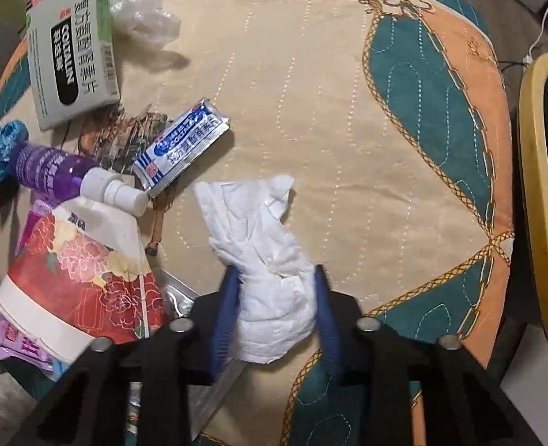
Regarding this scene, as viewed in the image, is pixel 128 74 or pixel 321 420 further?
pixel 128 74

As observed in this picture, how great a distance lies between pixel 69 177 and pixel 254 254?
11.0 cm

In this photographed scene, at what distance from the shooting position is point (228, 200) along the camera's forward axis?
0.422 ft

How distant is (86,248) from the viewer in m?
0.11

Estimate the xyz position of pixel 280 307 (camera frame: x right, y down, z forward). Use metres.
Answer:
(0.003, 0.035, 0.110)

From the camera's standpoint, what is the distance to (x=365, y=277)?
120mm

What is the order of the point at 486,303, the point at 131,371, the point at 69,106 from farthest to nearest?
the point at 69,106, the point at 486,303, the point at 131,371

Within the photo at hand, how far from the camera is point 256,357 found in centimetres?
11.2

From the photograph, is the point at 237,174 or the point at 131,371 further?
the point at 237,174

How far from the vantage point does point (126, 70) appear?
0.492 ft

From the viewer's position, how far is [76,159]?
0.12m

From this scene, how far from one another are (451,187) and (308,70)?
0.10 meters

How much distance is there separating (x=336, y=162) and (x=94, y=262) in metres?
0.13

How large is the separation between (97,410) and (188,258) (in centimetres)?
9.5

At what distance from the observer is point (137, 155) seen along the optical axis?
5.59 inches

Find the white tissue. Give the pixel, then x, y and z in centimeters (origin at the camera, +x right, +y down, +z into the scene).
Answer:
(265,255), at (-0.4, 1.4, 11.9)

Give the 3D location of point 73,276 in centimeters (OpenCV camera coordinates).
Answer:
(-9.4, 2.7, 10.1)

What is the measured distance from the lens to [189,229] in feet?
0.44
